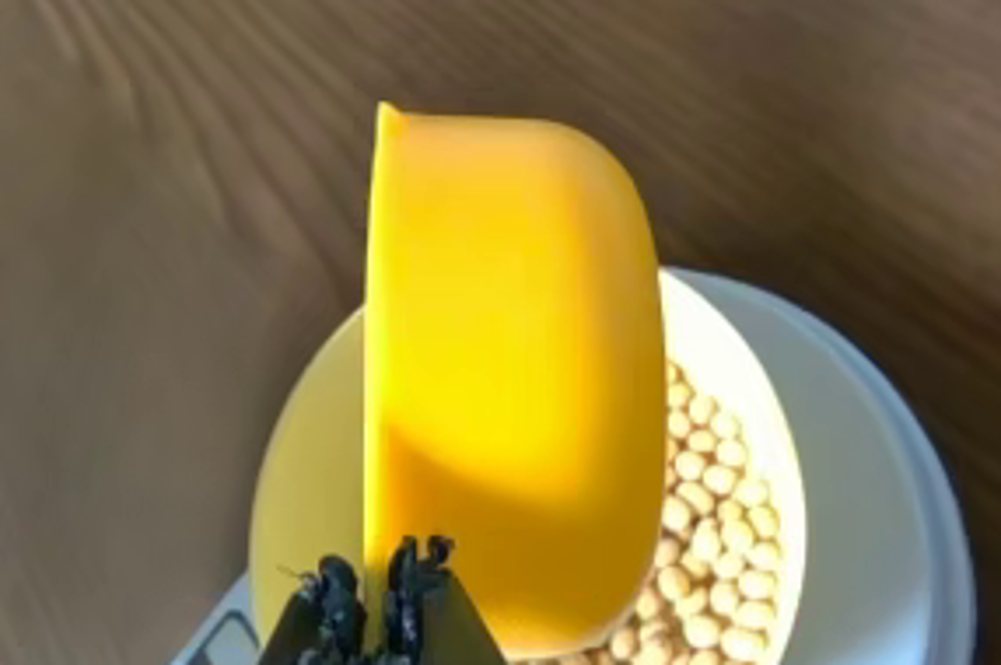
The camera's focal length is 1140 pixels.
Q1. If someone said the beans located at x=705, y=582 is to the right of the scoop located at x=512, y=355 in this photo, would they be wrong?
A1. No

Q2. If this image were mirrored top-to-bottom, would the scoop located at x=512, y=355 then be to the left or right of the beans located at x=705, y=582?
A2. Left

Q3. If someone said the beans located at x=705, y=582 is nearer the camera than the scoop located at x=512, y=355, would they be wrong or right?
A3. Wrong

